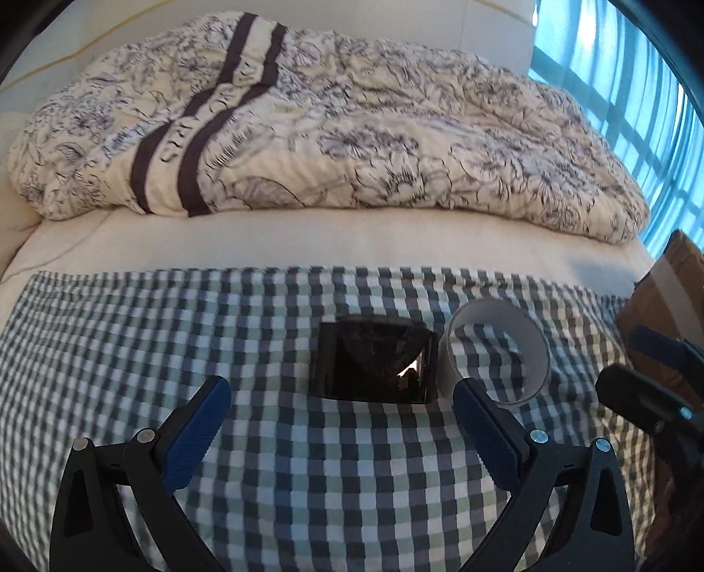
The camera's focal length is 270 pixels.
* **the spot at pixel (440, 117) depth (from camera):** 34.6 centimetres
* **the spot at pixel (133, 208) range from camera:** 29.0 centimetres
* **est. distance the spot at pixel (446, 95) to the spot at pixel (444, 394):** 58.4 centimetres
* **the spot at pixel (216, 458) / the spot at pixel (426, 214) distance:** 31.2 centimetres
